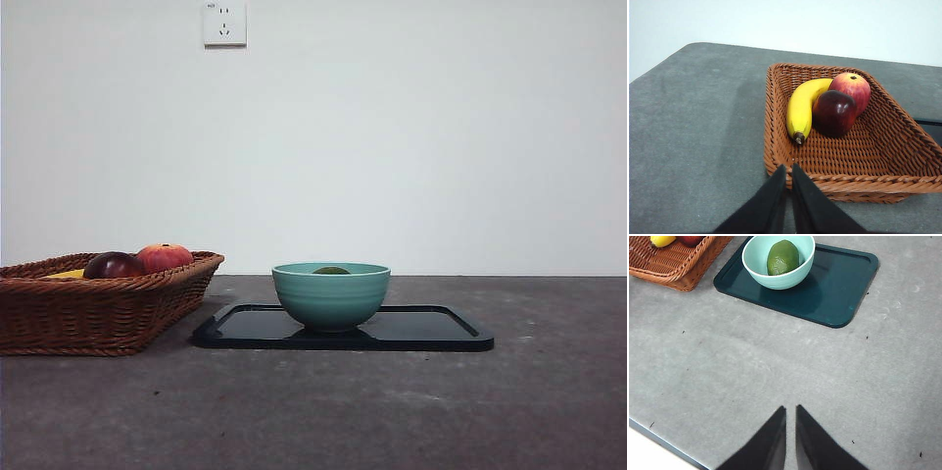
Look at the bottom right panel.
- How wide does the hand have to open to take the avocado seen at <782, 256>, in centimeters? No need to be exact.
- 5 centimeters
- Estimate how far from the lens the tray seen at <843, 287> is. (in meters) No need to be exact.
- 0.44 meters
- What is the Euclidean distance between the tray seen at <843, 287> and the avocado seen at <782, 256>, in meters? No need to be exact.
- 0.11 meters
